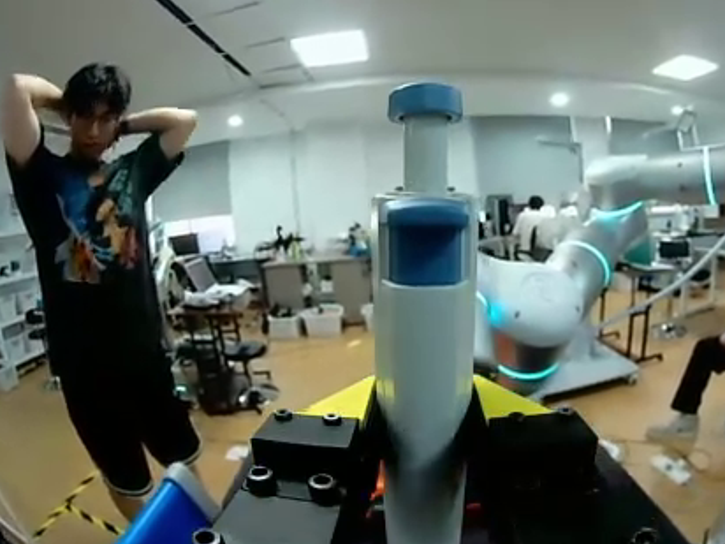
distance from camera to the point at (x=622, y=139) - 4754 mm
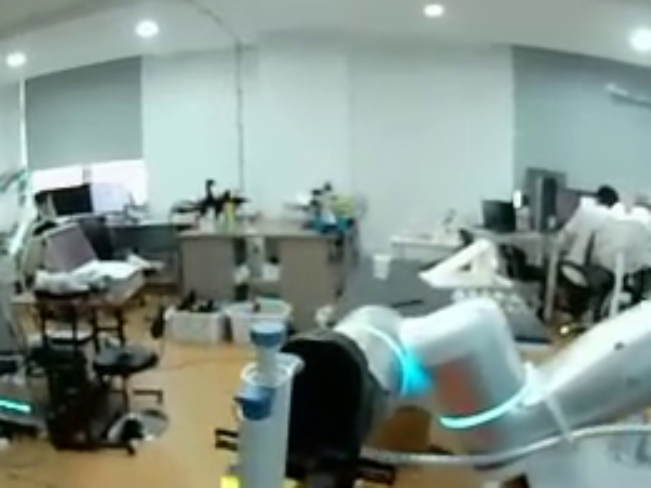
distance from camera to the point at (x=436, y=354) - 478 mm
